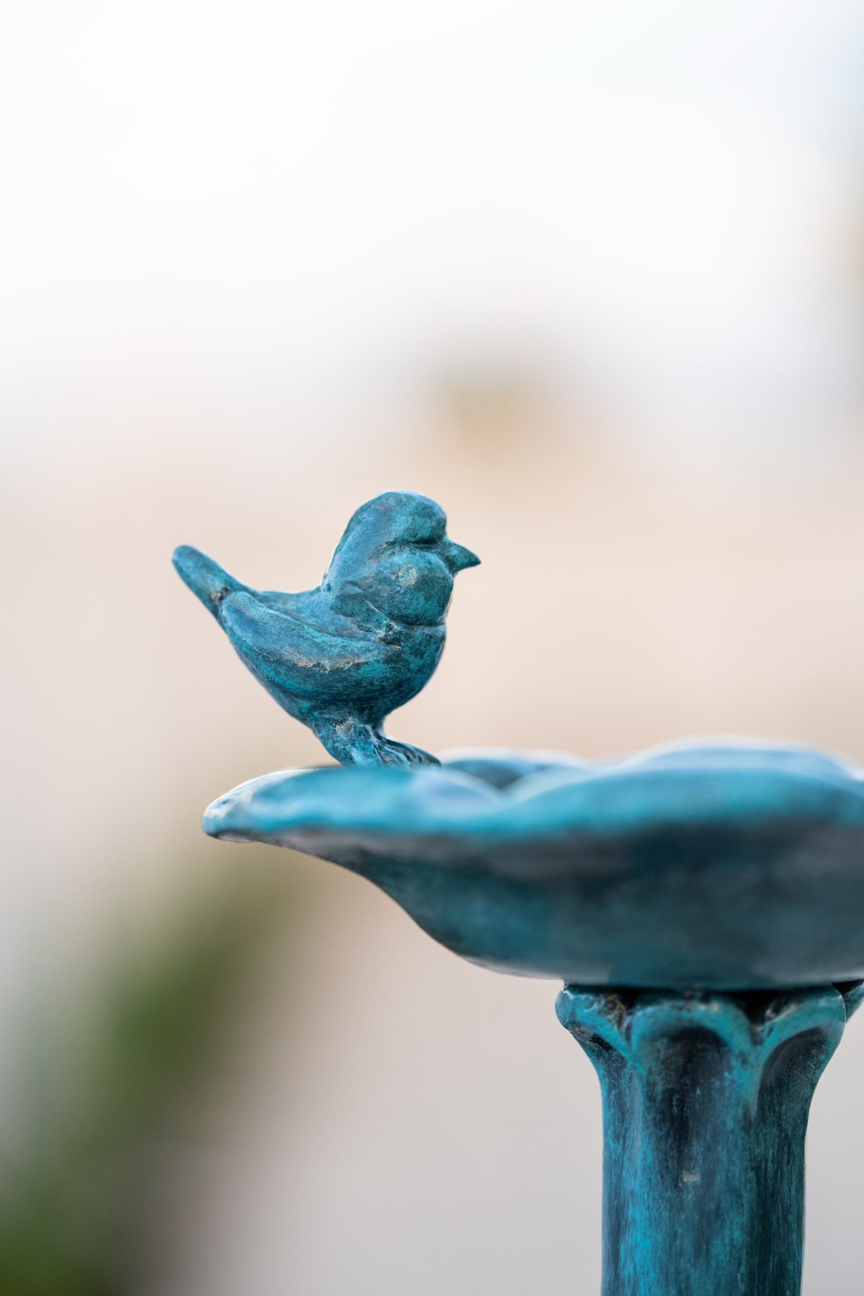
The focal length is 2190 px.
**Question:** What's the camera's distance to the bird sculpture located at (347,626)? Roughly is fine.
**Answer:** 73 centimeters or so.

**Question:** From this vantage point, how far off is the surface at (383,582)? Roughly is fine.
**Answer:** I'd estimate 73 centimeters.

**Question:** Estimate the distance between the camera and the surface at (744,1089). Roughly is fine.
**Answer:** It's 69 centimeters away.

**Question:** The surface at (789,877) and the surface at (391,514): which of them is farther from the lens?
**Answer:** The surface at (391,514), by depth.

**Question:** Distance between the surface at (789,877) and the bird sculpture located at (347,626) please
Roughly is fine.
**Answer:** Close to 19 centimeters.

